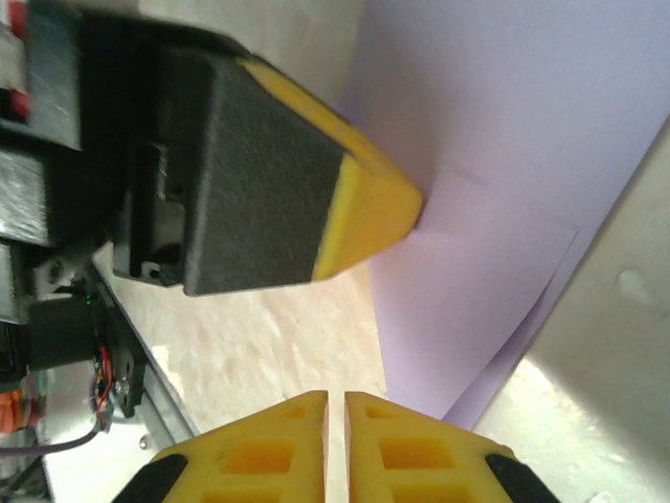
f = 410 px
Q1. How much distance separates the camera from the surface at (310, 460)? A rough figure will do.
A1. About 6 cm

Q2. please estimate depth for the surface at (239, 322)
A rough figure will do.
A2. About 22 cm

Q3. Estimate depth: the surface at (143, 323). A rough figure will do.
A3. About 33 cm

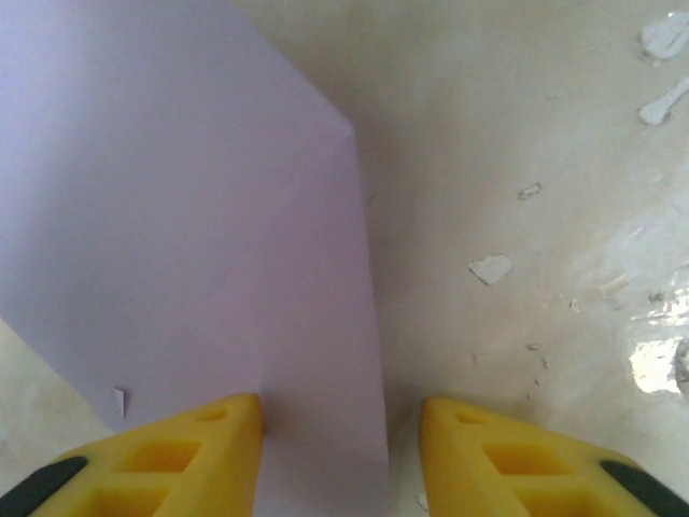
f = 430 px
Q4. How much distance separates the camera from the surface at (180, 354)? A rough figure will do.
A4. About 11 cm

Q5. please estimate depth for the surface at (112, 394)
A rough figure will do.
A5. About 13 cm

Q6. Estimate depth: the surface at (491, 170). A rough figure will do.
A6. About 8 cm

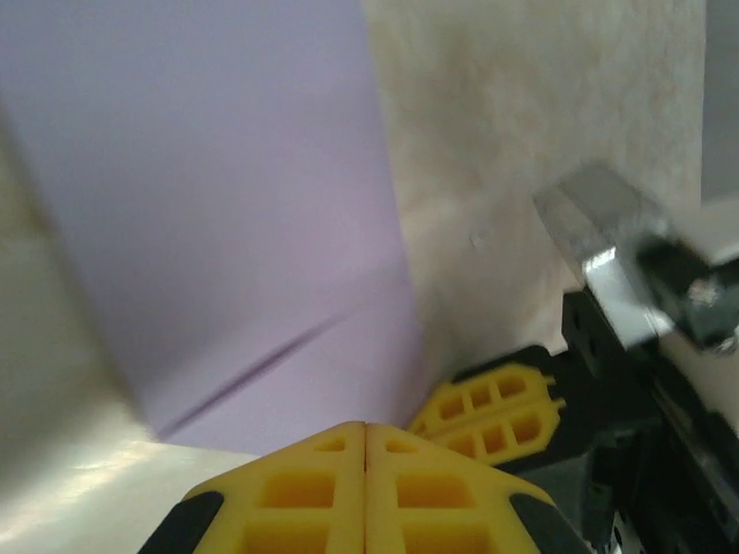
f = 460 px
Q7. How much distance separates the camera from the surface at (32, 359)? A rough figure will do.
A7. About 9 cm

Q8. please estimate depth for the surface at (388, 380)
A rough figure will do.
A8. About 17 cm

Q9. Estimate depth: the surface at (454, 334). A rough figure will do.
A9. About 20 cm

